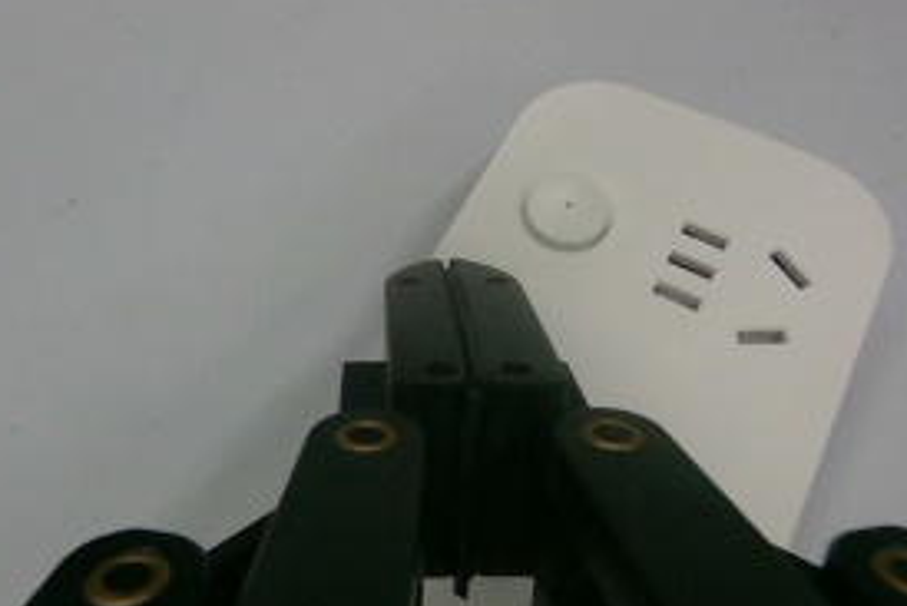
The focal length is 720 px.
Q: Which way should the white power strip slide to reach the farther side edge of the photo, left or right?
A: left
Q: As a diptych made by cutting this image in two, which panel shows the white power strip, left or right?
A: right
